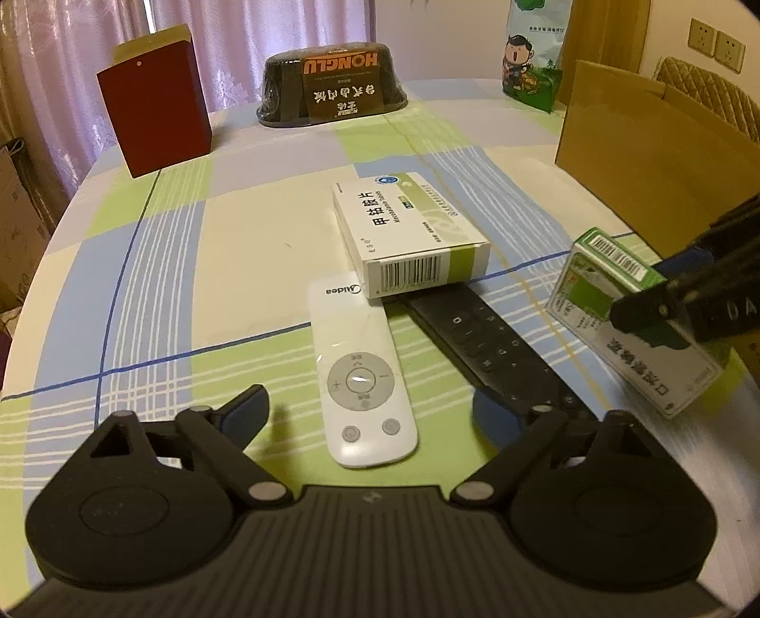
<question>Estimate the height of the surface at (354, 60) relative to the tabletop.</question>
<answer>74 mm.</answer>
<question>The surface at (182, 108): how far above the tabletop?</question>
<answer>66 mm.</answer>
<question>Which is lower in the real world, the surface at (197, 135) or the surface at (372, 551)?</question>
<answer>The surface at (197, 135).</answer>
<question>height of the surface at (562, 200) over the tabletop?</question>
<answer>0 mm.</answer>
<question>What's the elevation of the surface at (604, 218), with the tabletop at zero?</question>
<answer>0 mm.</answer>
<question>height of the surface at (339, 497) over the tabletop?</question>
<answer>97 mm.</answer>
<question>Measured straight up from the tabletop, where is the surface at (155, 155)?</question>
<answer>20 mm.</answer>
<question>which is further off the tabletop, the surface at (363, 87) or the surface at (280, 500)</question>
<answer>The surface at (280, 500).</answer>
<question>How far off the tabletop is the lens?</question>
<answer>165 mm.</answer>
